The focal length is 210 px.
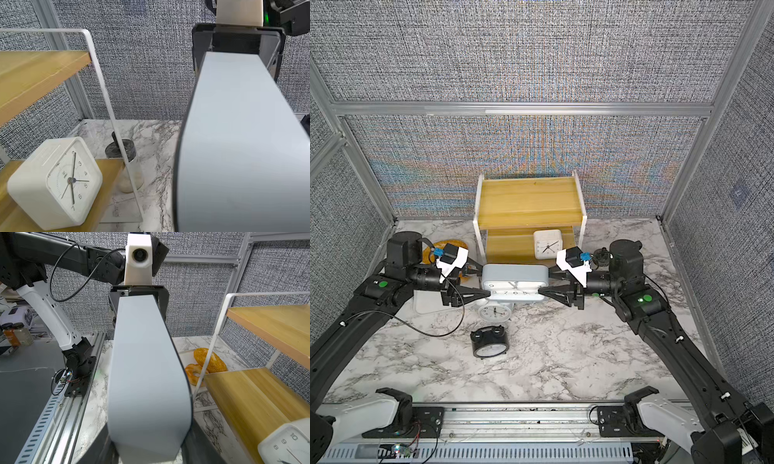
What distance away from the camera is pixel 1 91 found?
22.2cm

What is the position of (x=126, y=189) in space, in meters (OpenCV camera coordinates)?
(-0.062, 0.168, 0.538)

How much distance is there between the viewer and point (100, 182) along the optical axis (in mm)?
342

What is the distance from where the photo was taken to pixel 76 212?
0.288 meters

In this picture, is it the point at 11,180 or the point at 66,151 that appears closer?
the point at 11,180

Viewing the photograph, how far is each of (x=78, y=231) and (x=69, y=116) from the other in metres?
0.649

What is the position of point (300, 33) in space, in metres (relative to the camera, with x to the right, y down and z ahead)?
(0.206, -0.113, 0.264)

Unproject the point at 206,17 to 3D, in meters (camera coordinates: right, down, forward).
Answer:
(0.161, -0.288, 0.658)

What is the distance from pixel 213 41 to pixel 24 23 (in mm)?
699

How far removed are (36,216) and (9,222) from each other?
0.257ft

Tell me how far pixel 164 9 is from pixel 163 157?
1.393 feet

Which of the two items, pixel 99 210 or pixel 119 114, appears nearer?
pixel 99 210

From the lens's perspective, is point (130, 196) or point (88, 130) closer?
point (130, 196)

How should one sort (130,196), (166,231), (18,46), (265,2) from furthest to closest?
1. (18,46)
2. (130,196)
3. (166,231)
4. (265,2)

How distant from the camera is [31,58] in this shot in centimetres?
30.3

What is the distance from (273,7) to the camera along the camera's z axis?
0.251 metres

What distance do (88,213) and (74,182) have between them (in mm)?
48

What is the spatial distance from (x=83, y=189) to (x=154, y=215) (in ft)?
0.693

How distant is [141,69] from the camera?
2.637 feet

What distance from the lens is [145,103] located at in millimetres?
866

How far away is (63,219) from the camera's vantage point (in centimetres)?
28.0

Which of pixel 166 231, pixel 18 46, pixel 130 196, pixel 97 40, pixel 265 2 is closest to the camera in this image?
pixel 265 2

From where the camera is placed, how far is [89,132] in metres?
0.783
